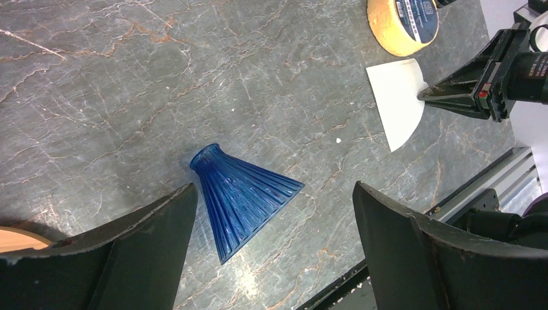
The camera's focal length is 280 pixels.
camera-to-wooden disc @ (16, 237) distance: 17.3cm.
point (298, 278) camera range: 29.7cm.
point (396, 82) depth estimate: 40.0cm.
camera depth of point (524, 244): 35.4cm.
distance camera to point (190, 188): 13.8cm.
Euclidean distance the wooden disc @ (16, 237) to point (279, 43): 27.8cm.
